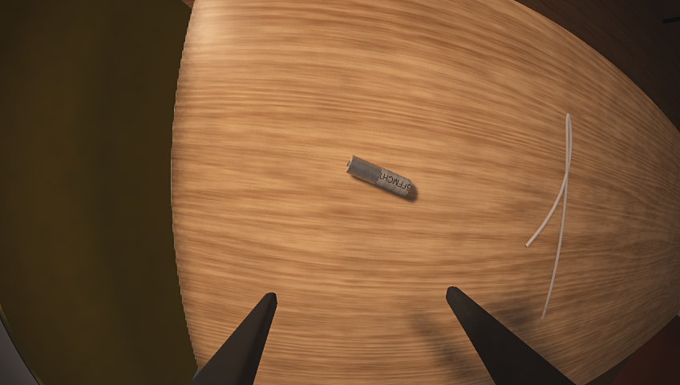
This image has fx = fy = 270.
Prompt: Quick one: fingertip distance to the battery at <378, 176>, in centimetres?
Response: roughly 11.6 centimetres

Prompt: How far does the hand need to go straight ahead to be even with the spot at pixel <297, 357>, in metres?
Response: roughly 0.121 metres

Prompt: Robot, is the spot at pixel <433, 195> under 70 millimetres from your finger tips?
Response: no

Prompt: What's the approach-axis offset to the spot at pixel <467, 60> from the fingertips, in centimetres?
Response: roughly 12.8 centimetres

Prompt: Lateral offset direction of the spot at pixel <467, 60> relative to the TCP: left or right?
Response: right

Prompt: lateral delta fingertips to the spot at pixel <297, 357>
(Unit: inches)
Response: 2.1 inches to the left

